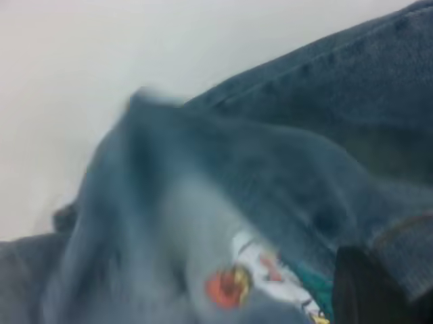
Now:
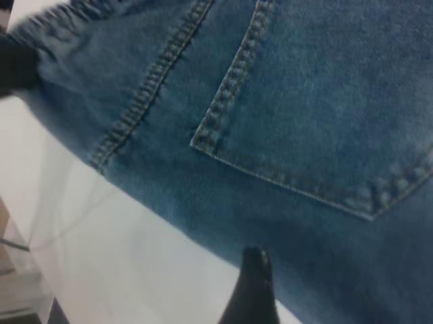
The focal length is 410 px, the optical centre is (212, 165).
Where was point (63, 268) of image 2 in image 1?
out of view
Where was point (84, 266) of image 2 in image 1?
out of view
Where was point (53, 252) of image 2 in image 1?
out of view
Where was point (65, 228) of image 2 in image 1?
out of view
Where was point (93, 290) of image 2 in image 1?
out of view
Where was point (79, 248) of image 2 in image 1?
out of view
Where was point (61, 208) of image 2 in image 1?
out of view
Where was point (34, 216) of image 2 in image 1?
out of view
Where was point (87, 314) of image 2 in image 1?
out of view
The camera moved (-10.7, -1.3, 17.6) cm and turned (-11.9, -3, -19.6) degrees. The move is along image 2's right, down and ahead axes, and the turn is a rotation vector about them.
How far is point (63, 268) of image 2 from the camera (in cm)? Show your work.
Same point in image 1: out of view, so can't triangulate
Depth by eye ~ 43.2 cm
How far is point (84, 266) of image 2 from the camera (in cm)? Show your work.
Same point in image 1: out of view, so can't triangulate
Depth by eye ~ 40.7 cm
